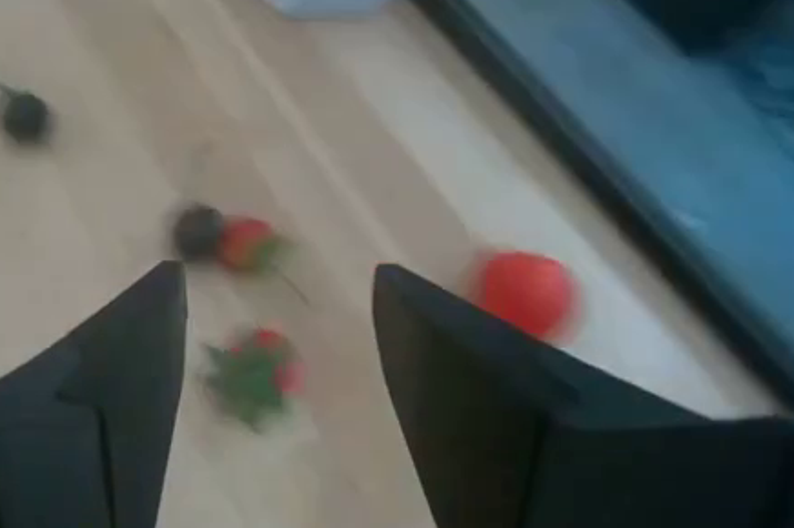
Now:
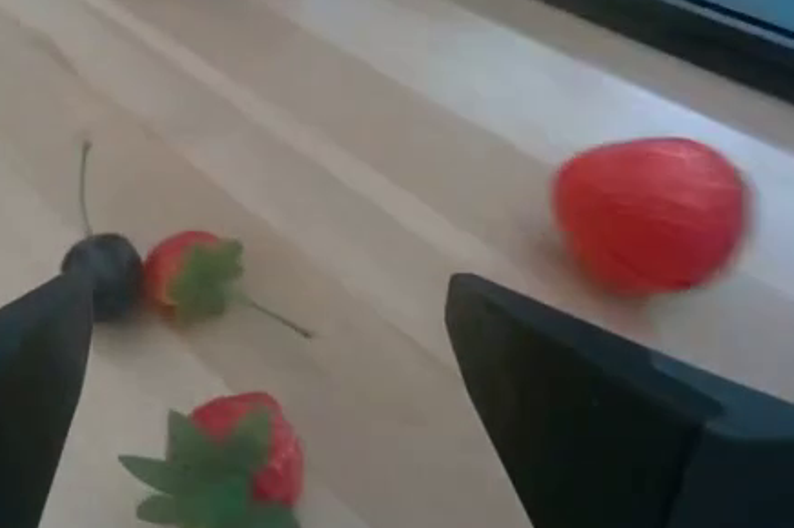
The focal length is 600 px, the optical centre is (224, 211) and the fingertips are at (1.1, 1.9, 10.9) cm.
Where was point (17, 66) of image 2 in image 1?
[145, 41]
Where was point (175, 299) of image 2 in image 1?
[239, 263]
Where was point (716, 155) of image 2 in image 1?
[564, 273]
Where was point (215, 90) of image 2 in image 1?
[284, 112]
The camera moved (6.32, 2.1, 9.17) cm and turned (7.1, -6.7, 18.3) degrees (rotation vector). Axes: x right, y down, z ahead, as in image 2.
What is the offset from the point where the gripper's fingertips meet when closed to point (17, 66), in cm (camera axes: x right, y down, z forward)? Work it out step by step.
Same point in image 1: (145, 41)
Lens distortion: small
Corrected for the turn = (145, 41) rotated by (-7.1, 6.7, -18.3) degrees = (180, 140)
Disparity in x = 180 - 17 = 163 px
Pixels from centre = 180 - 224 = -44 px
Depth = (focal length * move right - pixels from centre * move ahead) / disparity = (600 * 6.32 - (-44) * 9.17) / 163 = (3792 - (-403.48)) / 163 = 4195.48 / 163 = 25.7 cm
Right of the camera = (x - centre x) * depth / focal length = (17 - 224) * 25.7 / 600 = -8.9 cm
Down from the camera = (y - centre y) * depth / focal length = (66 - 211) * 25.7 / 600 = -6.2 cm
From the fingertips = (right, down, depth) - fingertips = (-8.9, -6.2, 25.7) - (1.1, 1.9, 10.9) = (-10.0, -8.1, 14.8) cm
Would closing now pinch that exact spot? no
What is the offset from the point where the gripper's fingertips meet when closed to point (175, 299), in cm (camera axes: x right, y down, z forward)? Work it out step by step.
Same point in image 1: (239, 263)
Lens distortion: small
Corrected for the turn = (239, 263) rotated by (-7.1, 6.7, -18.3) degrees = (338, 320)
Disparity in x = 338 - 175 = 163 px
Pixels from centre = 338 - 224 = 114 px
Depth = (focal length * move right - pixels from centre * move ahead) / disparity = (600 * 6.32 - 114 * 9.17) / 163 = (3792 - 1045.38) / 163 = 2746.62 / 163 = 16.9 cm
Right of the camera = (x - centre x) * depth / focal length = (175 - 224) * 16.9 / 600 = -1.4 cm
Down from the camera = (y - centre y) * depth / focal length = (299 - 211) * 16.9 / 600 = 2.5 cm
From the fingertips = (right, down, depth) - fingertips = (-1.4, 2.5, 16.9) - (1.1, 1.9, 10.9) = (-2.5, 0.6, 6.0) cm
Would closing now pinch that exact spot? no
